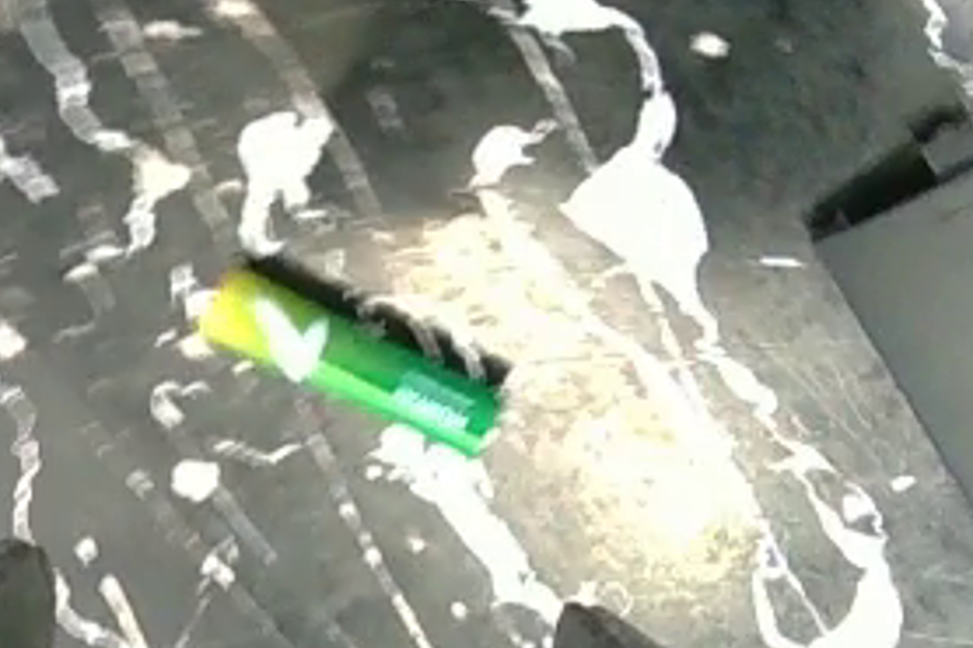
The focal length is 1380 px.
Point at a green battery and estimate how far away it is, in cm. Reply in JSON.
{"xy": [334, 352], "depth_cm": 18.7}
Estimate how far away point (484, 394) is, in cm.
18.9
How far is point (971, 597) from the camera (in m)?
0.192
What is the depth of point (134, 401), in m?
0.211
